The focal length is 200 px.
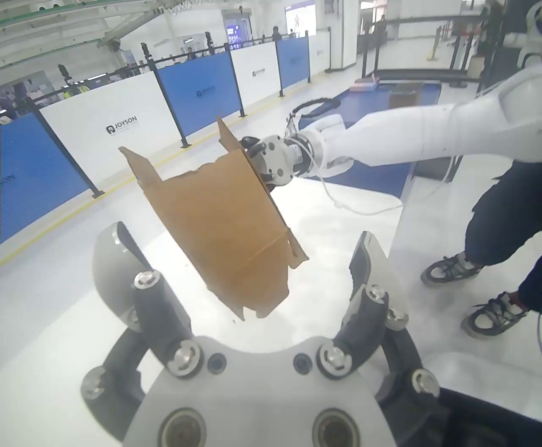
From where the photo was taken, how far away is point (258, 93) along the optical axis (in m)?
3.959

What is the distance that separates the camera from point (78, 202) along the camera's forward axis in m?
2.461

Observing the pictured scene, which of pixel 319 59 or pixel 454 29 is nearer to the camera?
pixel 454 29

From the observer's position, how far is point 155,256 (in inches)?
22.13

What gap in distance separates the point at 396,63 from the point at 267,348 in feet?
21.426

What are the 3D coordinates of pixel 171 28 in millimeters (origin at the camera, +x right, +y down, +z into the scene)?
(-2088, -4409, 4262)

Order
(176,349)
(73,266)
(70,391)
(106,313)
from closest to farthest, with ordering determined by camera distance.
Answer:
(176,349), (70,391), (106,313), (73,266)

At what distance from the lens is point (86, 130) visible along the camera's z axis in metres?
2.324

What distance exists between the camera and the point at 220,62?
3186 mm

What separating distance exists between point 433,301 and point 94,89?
3.689 meters

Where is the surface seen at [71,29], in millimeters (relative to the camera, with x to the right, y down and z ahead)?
(-3855, -3885, 3494)

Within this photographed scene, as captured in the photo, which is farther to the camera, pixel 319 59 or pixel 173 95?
pixel 319 59

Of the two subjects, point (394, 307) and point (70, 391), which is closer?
point (394, 307)

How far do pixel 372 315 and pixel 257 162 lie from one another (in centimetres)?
24.0

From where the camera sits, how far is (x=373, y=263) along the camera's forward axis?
3.91 inches

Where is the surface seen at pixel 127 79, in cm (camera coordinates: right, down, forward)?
(-171.3, -180.7, 240.9)

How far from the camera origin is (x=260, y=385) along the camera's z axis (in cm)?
5.2

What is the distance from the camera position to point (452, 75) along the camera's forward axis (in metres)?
1.205

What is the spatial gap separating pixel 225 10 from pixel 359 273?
22.214 ft

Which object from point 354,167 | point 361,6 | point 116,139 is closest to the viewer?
point 354,167

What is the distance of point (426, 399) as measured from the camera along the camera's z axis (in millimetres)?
55

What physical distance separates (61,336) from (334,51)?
6571mm

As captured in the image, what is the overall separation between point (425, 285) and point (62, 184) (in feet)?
11.807
